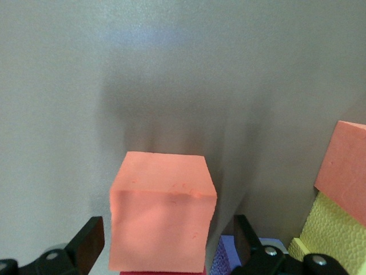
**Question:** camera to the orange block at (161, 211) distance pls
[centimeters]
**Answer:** Approximately 12.2 centimeters.

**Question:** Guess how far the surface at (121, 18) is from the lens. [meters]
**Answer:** Approximately 0.147 meters.

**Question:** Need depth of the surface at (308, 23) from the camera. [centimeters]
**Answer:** Approximately 15.7 centimeters.

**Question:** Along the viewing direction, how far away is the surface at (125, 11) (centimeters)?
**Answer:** Approximately 14.6 centimeters.

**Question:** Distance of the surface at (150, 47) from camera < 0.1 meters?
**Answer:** No.

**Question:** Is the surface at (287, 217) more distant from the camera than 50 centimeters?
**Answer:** No.

